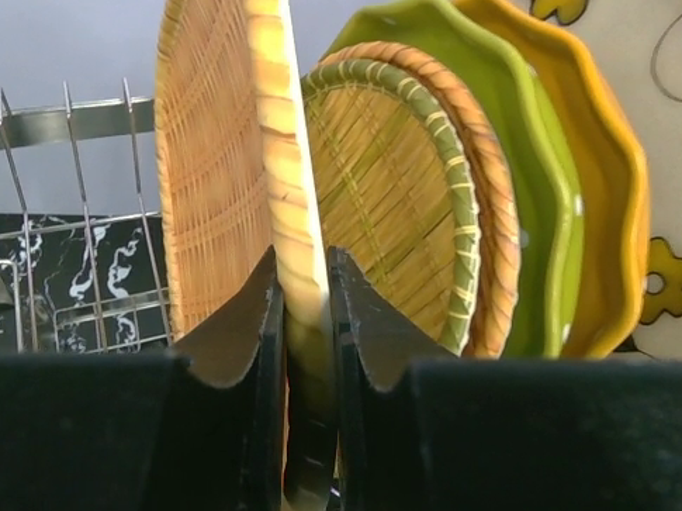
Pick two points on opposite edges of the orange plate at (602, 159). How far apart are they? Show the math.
True size: about 12.0 cm
Opposite edges: (530, 15), (628, 335)
Apparent size = sqrt((628 - 530)^2 + (335 - 15)^2) = 335 px
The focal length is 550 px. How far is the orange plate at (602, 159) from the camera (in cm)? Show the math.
Distance = focal length * true size / apparent size = 550 * 12.0 / 335 = 19.7 cm
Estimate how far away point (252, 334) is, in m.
0.087
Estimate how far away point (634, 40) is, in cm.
23.1
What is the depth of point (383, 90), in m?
0.222
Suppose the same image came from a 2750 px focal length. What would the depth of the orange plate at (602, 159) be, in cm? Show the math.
Distance = focal length * true size / apparent size = 2750 * 12.0 / 335 = 98.5 cm
